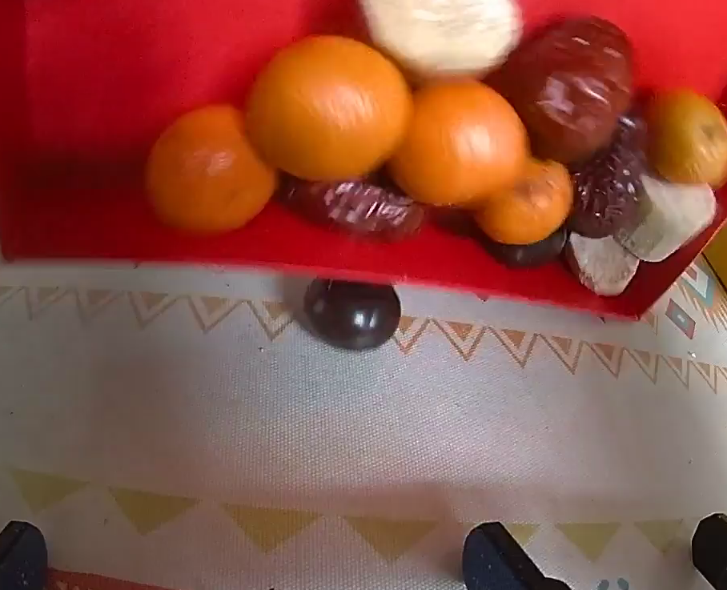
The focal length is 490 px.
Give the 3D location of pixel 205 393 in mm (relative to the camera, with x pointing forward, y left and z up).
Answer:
(133, 45, -28)

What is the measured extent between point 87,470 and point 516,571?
0.108m

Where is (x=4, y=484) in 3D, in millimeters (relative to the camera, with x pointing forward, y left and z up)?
(99, 95, -49)

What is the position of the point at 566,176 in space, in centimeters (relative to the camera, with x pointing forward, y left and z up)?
(14.1, -6.4, 3.8)

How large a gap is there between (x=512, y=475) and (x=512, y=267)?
0.069 meters

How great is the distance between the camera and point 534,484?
131mm

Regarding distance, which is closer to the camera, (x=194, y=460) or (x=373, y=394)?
(x=194, y=460)

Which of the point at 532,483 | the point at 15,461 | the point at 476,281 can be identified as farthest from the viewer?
the point at 476,281

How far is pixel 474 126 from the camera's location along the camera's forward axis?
0.114m

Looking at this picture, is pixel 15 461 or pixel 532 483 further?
pixel 532 483

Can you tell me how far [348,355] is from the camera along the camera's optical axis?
5.98 inches

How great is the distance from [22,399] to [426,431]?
12.1cm

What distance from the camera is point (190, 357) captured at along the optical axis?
0.141 meters

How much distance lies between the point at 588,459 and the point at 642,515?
0.027 m

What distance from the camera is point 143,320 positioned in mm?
149

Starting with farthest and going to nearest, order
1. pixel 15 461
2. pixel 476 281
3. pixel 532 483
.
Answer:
1. pixel 476 281
2. pixel 532 483
3. pixel 15 461

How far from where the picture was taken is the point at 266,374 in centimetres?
14.1

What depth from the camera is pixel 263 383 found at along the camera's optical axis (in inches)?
5.48

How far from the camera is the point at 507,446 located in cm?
13.8

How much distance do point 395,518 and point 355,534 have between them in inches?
0.44

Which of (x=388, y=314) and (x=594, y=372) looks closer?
(x=388, y=314)

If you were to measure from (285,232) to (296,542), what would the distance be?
0.084 meters

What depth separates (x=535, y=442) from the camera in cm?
14.1
